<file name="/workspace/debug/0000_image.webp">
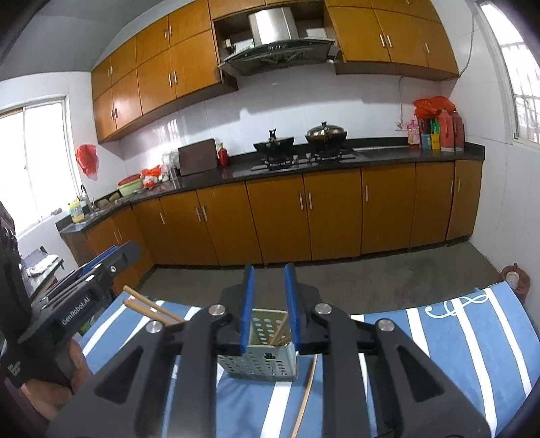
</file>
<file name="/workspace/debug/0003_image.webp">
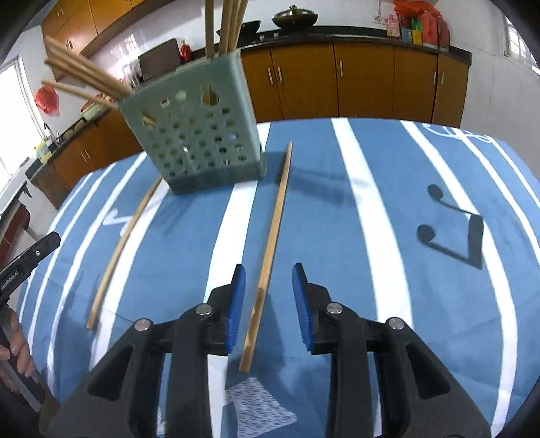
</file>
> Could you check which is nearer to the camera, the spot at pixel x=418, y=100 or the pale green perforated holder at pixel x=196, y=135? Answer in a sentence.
Of the spot at pixel x=418, y=100 and the pale green perforated holder at pixel x=196, y=135, the lower depth value goes to the pale green perforated holder at pixel x=196, y=135.
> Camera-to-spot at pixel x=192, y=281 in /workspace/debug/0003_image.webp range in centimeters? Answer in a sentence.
From the lens, the spot at pixel x=192, y=281 in /workspace/debug/0003_image.webp is about 17cm away.
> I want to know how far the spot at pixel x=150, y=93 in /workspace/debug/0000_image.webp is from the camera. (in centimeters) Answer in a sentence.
The camera sees the spot at pixel x=150, y=93 in /workspace/debug/0000_image.webp at a depth of 135cm.
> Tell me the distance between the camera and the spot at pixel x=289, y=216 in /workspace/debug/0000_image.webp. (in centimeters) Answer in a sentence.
Relative to the camera, the spot at pixel x=289, y=216 in /workspace/debug/0000_image.webp sits at a depth of 141cm.
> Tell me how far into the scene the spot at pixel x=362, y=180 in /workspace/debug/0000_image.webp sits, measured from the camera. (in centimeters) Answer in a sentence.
Relative to the camera, the spot at pixel x=362, y=180 in /workspace/debug/0000_image.webp sits at a depth of 122cm.
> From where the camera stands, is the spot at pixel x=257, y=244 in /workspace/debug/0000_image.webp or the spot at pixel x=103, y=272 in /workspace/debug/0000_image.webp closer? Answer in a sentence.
Between the spot at pixel x=257, y=244 in /workspace/debug/0000_image.webp and the spot at pixel x=103, y=272 in /workspace/debug/0000_image.webp, the lens is nearest to the spot at pixel x=103, y=272 in /workspace/debug/0000_image.webp.
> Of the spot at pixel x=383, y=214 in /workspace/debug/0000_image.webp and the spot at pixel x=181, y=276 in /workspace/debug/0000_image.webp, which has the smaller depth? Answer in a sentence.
The spot at pixel x=383, y=214 in /workspace/debug/0000_image.webp and the spot at pixel x=181, y=276 in /workspace/debug/0000_image.webp differ in depth, and the closer of them is the spot at pixel x=383, y=214 in /workspace/debug/0000_image.webp.
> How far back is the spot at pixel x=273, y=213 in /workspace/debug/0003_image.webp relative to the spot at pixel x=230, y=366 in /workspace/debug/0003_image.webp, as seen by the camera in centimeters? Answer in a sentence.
The range offset of the spot at pixel x=273, y=213 in /workspace/debug/0003_image.webp beyond the spot at pixel x=230, y=366 in /workspace/debug/0003_image.webp is 8cm.
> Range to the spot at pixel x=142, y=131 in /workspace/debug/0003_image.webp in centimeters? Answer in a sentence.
The distance from the camera to the spot at pixel x=142, y=131 in /workspace/debug/0003_image.webp is 18cm.
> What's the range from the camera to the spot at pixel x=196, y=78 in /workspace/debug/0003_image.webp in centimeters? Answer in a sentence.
Along the camera's viewing axis, the spot at pixel x=196, y=78 in /workspace/debug/0003_image.webp is 14cm out.
